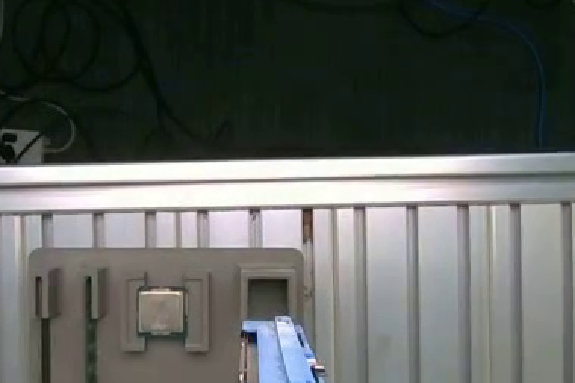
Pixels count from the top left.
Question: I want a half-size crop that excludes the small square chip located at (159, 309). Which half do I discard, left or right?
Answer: left

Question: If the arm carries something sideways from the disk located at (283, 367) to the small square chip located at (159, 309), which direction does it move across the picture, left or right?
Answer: left

